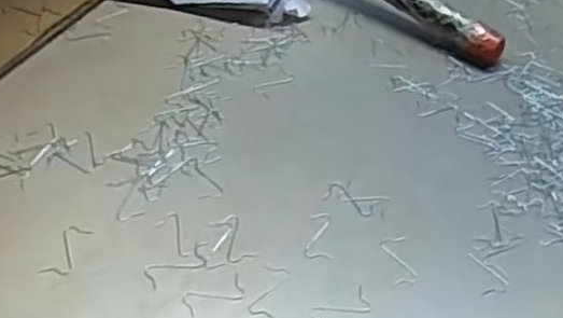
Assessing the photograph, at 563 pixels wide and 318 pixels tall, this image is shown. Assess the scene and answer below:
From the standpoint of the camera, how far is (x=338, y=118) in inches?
20.49

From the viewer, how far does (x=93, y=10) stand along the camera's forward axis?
2.005ft

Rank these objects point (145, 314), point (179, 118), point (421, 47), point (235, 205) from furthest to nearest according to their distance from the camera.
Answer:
point (421, 47) → point (179, 118) → point (235, 205) → point (145, 314)

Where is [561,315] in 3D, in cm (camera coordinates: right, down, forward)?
(16.4, 9.2, 40.7)

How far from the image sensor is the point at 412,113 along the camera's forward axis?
52.5 cm

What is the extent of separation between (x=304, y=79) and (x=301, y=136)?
2.40 inches

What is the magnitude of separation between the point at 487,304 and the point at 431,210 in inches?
2.95

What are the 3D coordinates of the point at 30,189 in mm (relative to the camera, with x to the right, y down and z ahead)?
(-162, 19, 480)

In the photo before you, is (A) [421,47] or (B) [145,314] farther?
(A) [421,47]

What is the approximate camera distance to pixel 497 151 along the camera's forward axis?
1.627 feet

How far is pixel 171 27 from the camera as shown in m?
0.596

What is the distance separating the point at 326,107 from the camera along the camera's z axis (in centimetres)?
52.9

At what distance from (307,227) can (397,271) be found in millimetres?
64

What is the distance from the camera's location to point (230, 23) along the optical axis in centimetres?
60.1

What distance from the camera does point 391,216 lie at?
460mm

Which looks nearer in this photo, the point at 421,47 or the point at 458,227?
the point at 458,227

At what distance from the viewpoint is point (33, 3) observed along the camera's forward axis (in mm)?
600

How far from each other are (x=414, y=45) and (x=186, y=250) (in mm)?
264

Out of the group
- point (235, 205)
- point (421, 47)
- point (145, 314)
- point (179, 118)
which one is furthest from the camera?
point (421, 47)

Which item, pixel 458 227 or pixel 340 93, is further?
pixel 340 93

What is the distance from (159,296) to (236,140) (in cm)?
13.1

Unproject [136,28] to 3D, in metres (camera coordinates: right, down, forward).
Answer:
(-0.120, -0.109, 0.596)

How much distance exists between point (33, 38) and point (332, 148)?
257 mm
